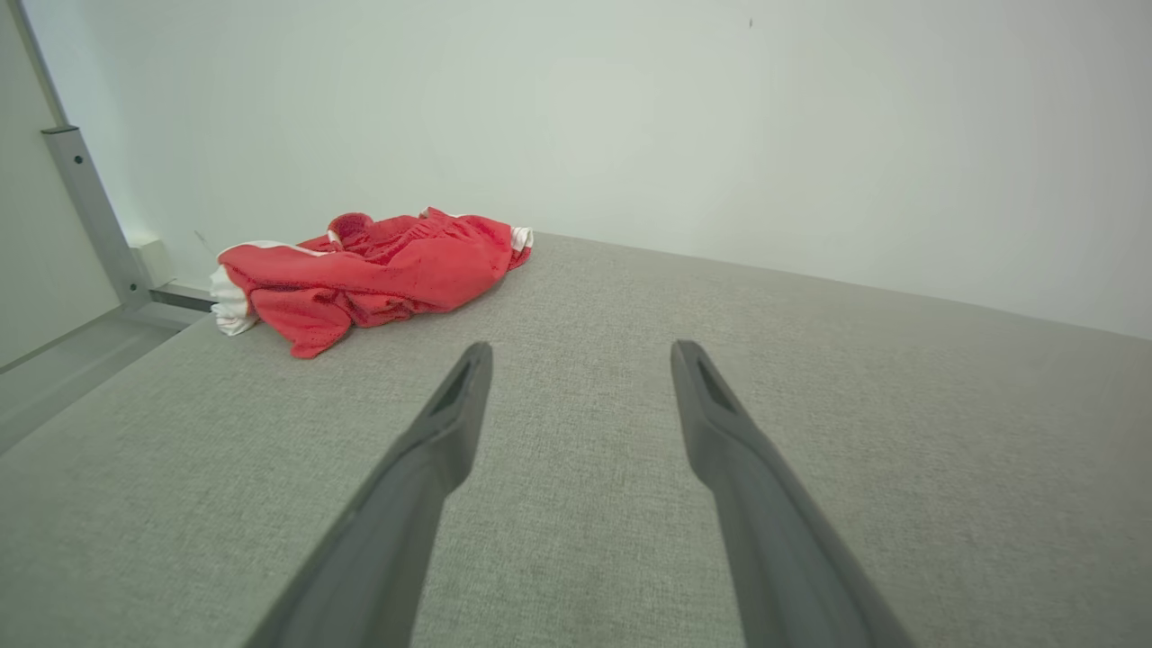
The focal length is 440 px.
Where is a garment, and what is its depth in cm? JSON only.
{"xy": [401, 266], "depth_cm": 28.5}
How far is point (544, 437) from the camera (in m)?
0.237
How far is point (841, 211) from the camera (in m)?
0.598
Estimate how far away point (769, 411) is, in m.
0.264
